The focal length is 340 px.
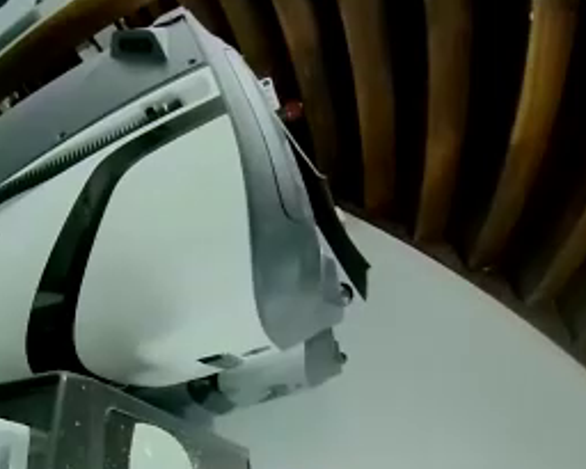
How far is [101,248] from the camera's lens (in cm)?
42.3

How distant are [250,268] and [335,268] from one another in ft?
0.645

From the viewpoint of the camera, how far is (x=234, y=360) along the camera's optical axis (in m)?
0.598

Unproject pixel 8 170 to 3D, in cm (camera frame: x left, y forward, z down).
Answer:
(48.6, 48.1, -14.5)

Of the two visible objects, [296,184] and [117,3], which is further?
[117,3]

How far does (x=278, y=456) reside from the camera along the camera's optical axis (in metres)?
1.467

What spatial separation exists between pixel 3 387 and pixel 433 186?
1.572 meters

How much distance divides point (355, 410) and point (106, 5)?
1910mm

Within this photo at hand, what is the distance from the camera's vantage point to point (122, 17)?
1092 millimetres

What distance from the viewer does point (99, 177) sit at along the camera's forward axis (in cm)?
45.4

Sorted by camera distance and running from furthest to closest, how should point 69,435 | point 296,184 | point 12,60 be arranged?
1. point 12,60
2. point 296,184
3. point 69,435

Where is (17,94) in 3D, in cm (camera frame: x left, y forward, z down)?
(100.3, 106.0, -62.6)

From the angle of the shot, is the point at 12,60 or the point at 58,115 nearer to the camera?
the point at 58,115

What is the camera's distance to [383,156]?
166.3 cm

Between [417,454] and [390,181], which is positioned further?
[390,181]

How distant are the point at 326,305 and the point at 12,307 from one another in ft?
1.601

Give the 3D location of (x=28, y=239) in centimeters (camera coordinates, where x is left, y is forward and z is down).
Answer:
(38.7, 41.9, -1.0)

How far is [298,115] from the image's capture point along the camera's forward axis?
1618 mm

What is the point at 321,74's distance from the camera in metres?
1.520

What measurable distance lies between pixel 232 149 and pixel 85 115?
0.281 m

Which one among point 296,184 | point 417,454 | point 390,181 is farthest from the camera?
point 390,181

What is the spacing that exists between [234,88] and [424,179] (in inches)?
44.63

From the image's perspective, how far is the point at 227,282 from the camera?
0.433 meters
